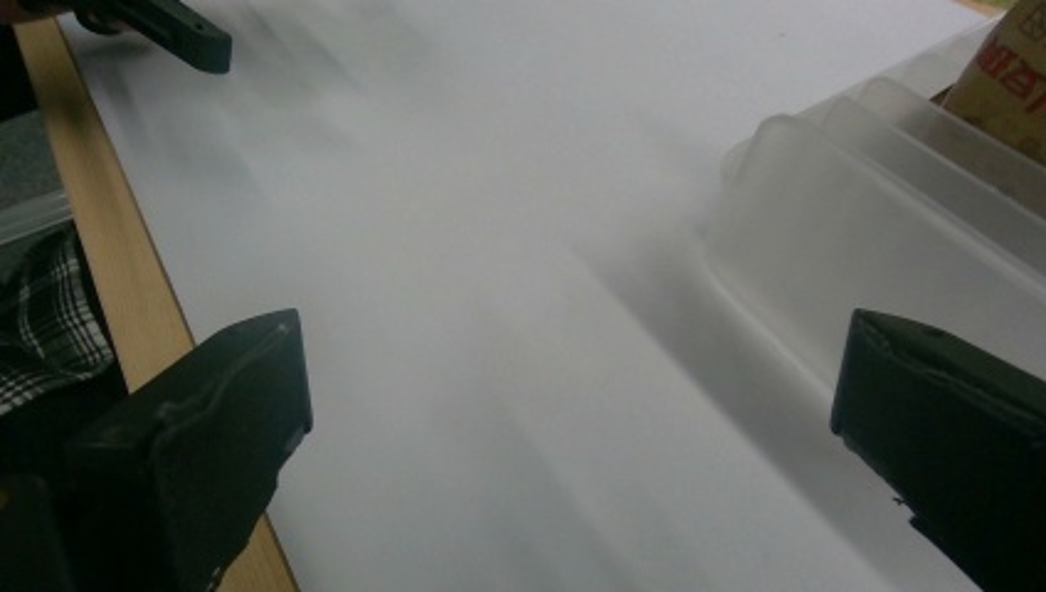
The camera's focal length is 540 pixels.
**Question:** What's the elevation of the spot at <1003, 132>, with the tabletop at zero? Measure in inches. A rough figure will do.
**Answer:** It's 3 inches up.

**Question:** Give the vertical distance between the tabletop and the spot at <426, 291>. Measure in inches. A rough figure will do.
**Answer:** It's 0 inches up.

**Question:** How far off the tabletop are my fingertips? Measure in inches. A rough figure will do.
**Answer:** I'd estimate 4 inches.

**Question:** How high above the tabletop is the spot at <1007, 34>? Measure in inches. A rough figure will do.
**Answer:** It's 4 inches up.

